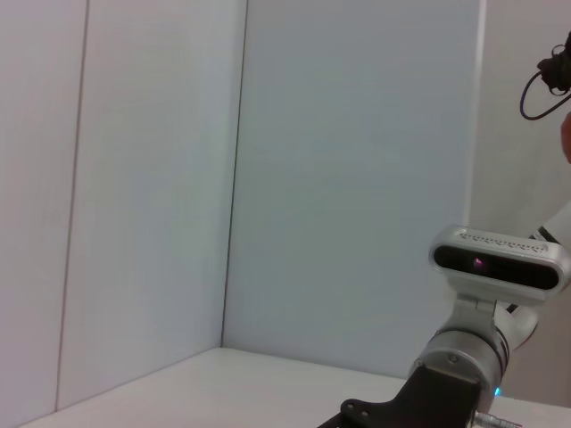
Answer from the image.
what depth is the point at [500, 163] at
Round it.
Answer: 66 in
Estimate the true distance between the point at [345, 211] and the point at [285, 191]. Round it.
Answer: 4 in
If I drew a straight line from the point at [495, 79] to the point at [312, 183], how long would it be? Round it.
Answer: 40 in
